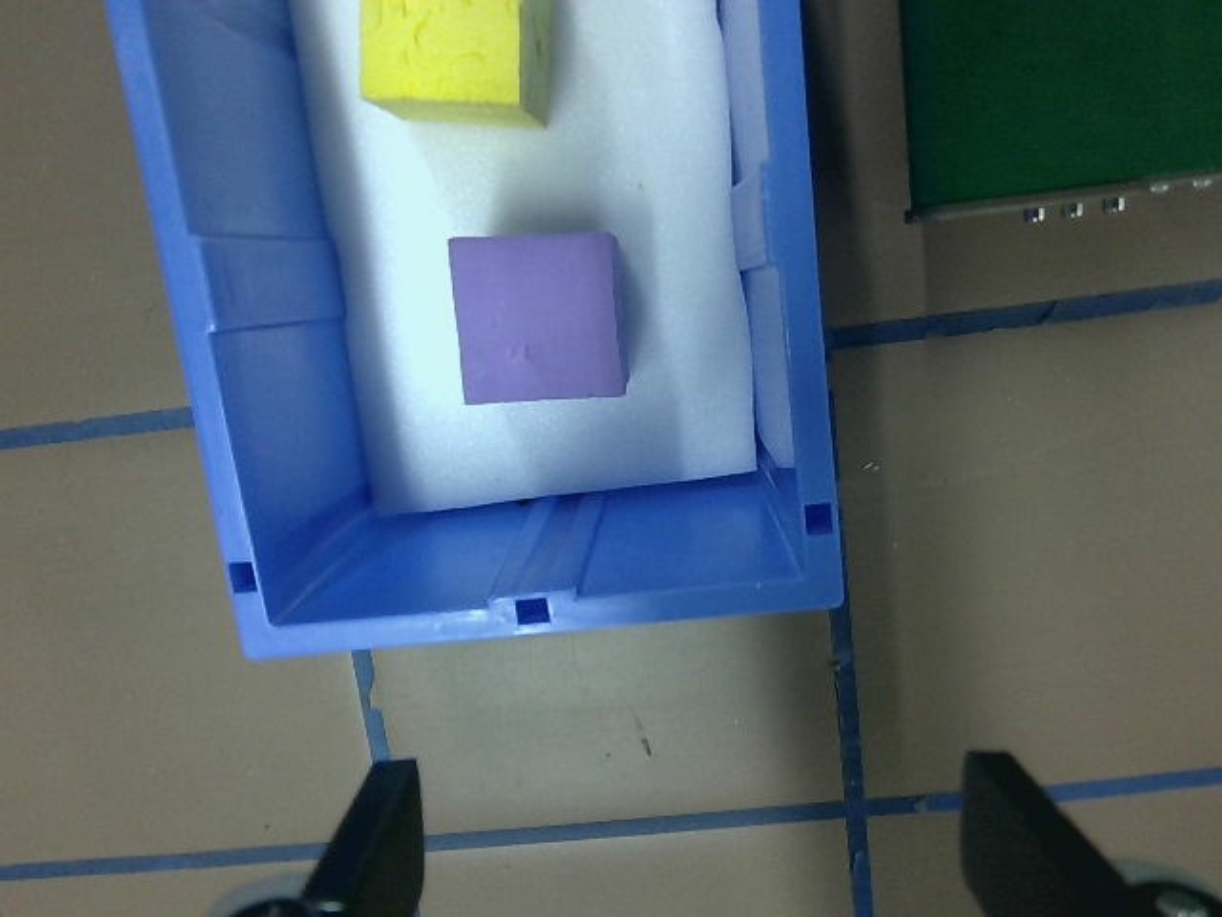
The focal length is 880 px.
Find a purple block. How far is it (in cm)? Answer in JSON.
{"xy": [537, 297], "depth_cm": 31.8}
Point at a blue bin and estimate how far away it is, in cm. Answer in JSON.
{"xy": [329, 574], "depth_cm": 34.3}
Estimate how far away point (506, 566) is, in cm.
32.2
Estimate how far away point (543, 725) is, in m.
0.454
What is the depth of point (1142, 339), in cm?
39.5
